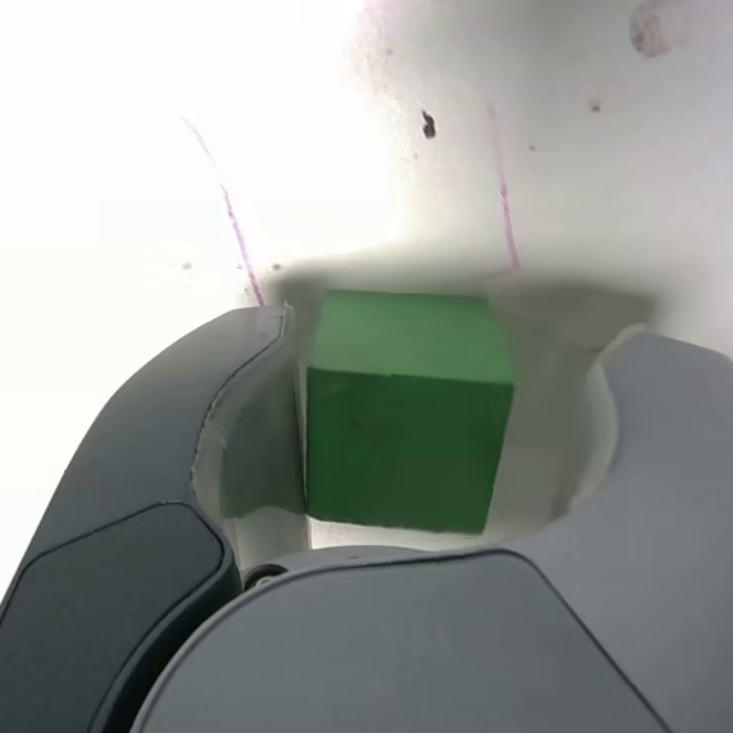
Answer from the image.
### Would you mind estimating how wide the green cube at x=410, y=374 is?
38 mm

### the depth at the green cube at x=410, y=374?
110 mm

